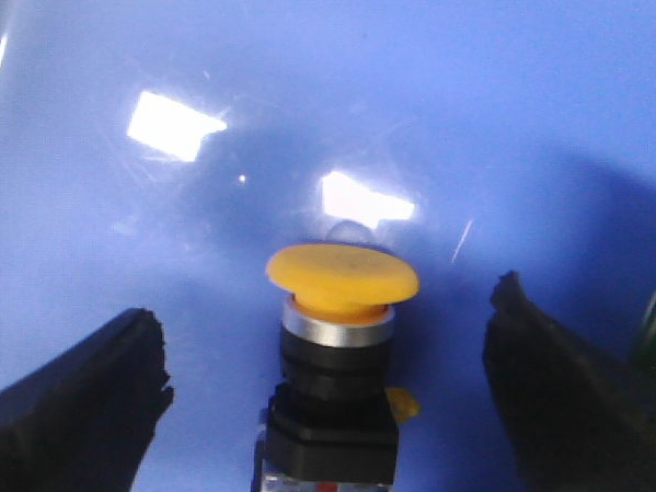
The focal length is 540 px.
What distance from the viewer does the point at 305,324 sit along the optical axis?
0.435ft

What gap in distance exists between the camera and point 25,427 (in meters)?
0.07

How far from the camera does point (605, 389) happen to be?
77mm

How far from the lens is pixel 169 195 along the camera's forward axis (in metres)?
0.15

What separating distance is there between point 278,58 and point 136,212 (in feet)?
0.19

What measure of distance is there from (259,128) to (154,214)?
3.8 cm

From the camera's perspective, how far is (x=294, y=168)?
6.05 inches

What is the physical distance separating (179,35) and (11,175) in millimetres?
59

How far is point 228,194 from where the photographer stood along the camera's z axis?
153mm

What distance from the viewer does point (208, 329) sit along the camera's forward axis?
15.8 cm

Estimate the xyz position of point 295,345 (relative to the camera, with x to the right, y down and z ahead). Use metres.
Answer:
(-0.008, 0.025, 0.135)

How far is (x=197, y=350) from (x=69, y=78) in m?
0.08

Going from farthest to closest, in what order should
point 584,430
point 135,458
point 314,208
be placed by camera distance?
point 314,208
point 135,458
point 584,430

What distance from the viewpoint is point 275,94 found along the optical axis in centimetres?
15.0

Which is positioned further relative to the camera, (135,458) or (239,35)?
(239,35)

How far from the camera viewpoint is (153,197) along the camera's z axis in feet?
0.49

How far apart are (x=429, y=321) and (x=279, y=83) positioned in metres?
0.08

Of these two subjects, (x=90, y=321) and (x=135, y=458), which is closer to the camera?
(x=135, y=458)

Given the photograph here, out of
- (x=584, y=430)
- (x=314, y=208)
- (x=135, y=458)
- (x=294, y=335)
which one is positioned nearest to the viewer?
(x=584, y=430)

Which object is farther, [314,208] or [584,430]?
[314,208]

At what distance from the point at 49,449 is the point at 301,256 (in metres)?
0.08

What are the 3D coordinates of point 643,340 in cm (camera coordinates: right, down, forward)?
(9.4, 2.8, 16.3)

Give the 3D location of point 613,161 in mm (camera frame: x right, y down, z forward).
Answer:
(85, -25, 160)
